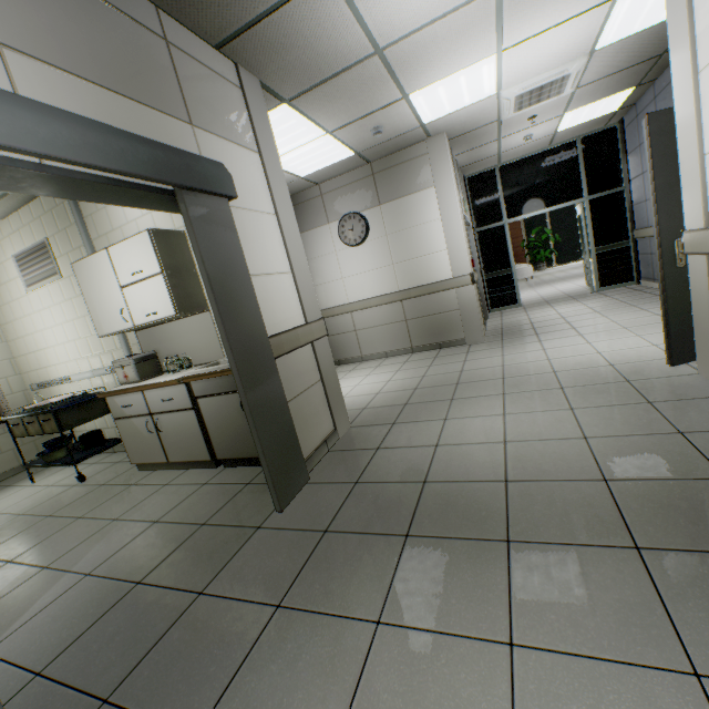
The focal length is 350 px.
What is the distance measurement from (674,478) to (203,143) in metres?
3.41

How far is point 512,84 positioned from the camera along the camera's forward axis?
173 inches

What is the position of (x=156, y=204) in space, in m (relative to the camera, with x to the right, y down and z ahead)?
(-1.18, -0.89, 2.11)

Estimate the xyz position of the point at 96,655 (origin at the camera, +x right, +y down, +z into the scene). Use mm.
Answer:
(-1184, 1383, 1630)

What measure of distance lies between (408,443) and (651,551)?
5.51 feet

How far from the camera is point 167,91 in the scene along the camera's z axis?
2.18m

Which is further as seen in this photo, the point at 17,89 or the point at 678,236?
the point at 678,236

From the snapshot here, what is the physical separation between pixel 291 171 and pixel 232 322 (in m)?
4.03

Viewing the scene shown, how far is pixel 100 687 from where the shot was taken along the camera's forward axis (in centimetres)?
147

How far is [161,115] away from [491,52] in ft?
11.0

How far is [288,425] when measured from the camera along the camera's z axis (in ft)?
8.59

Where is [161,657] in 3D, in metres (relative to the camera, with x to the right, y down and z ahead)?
(-0.84, 1.31, 1.53)

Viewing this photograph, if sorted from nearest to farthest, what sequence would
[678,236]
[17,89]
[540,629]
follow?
[540,629]
[17,89]
[678,236]

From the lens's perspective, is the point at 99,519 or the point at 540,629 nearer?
the point at 540,629

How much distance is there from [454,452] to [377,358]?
13.6 ft

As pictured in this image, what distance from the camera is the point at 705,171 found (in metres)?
2.37

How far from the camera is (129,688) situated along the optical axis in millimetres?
1431

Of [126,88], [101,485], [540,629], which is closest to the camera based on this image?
[540,629]

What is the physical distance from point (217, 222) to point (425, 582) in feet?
7.64

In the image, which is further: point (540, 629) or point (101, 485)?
point (101, 485)

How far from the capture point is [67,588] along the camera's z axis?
7.13 ft

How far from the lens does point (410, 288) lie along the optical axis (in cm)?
610

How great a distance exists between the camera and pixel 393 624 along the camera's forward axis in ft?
4.65
